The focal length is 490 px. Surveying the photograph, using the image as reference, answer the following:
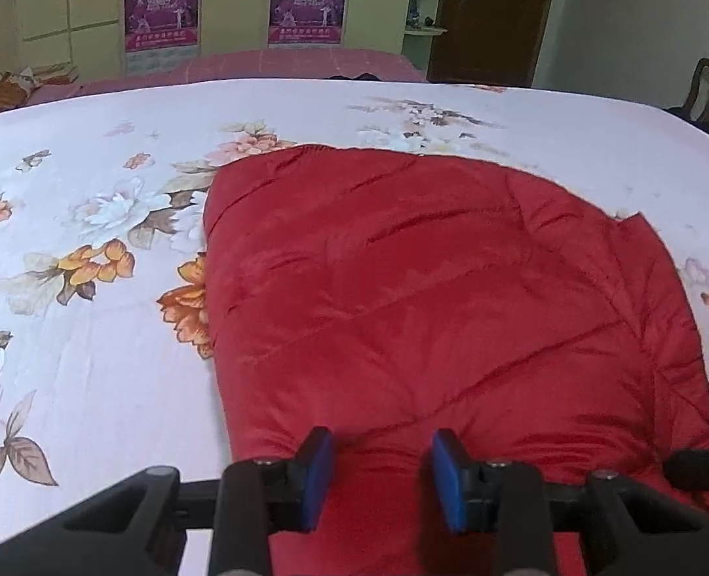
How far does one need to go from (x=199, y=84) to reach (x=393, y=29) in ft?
6.908

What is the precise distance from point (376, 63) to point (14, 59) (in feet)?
5.905

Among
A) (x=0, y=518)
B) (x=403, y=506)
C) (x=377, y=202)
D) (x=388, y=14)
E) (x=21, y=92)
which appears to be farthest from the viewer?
(x=388, y=14)

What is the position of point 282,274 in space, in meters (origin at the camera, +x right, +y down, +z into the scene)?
(-0.034, -0.006, 0.229)

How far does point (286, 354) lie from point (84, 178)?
1.221 ft

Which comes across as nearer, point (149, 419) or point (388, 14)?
point (149, 419)

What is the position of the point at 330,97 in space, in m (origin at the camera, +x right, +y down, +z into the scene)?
(-0.036, -0.267, 0.645)

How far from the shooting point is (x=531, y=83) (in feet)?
10.709

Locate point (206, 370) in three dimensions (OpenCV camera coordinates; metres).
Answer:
(-0.078, 0.042, 0.246)

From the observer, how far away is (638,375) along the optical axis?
170 mm

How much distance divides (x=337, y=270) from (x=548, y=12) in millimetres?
3583

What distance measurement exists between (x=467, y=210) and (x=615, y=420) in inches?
5.27

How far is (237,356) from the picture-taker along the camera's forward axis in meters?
0.203

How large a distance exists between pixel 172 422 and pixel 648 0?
3116 millimetres

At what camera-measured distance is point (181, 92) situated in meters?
0.633

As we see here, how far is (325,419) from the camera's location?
0.536 ft

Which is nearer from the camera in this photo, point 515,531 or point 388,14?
point 515,531

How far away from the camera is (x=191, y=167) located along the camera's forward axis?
1.462 feet

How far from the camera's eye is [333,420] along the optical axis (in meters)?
0.163

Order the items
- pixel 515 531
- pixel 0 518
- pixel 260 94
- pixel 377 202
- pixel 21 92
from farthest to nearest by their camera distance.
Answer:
pixel 21 92 → pixel 260 94 → pixel 377 202 → pixel 0 518 → pixel 515 531

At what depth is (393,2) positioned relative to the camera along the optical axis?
2.295 metres

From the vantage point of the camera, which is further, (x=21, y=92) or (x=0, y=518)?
(x=21, y=92)

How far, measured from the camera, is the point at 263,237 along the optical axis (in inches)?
10.25
